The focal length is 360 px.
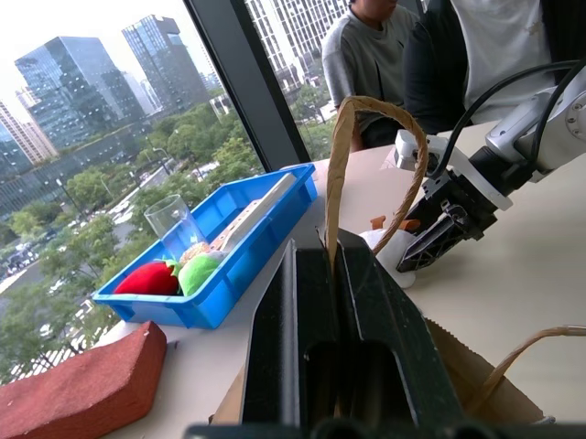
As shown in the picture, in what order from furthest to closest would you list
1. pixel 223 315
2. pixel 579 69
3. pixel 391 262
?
pixel 223 315 → pixel 391 262 → pixel 579 69

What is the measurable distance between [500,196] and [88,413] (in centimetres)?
41.0

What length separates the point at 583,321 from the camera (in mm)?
244

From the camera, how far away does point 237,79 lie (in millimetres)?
1045

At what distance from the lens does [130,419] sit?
13.42 inches

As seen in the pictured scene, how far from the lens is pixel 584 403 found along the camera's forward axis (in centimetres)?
20.3

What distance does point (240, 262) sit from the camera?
1.473ft

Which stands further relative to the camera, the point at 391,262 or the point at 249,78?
the point at 249,78

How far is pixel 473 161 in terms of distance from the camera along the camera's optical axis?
0.309 m

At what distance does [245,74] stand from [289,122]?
0.227m

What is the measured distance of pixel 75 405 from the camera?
339mm

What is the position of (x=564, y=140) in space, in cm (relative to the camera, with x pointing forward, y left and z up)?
(27.2, -20.9, 6.4)

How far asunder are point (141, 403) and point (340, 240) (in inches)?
13.84

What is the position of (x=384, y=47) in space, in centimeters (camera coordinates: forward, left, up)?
(109.1, -27.9, 54.2)

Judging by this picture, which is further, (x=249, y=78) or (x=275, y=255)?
(x=249, y=78)

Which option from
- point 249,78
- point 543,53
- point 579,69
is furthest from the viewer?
point 249,78

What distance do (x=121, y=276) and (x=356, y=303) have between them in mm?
539

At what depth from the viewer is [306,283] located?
6.7 cm

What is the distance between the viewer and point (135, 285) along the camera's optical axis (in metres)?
0.486

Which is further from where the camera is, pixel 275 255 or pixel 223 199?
pixel 223 199

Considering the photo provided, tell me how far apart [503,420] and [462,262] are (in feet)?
0.891

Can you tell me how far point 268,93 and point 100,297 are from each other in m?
0.793

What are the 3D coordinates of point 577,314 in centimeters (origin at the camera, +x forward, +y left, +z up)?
(25.1, -20.1, -6.4)
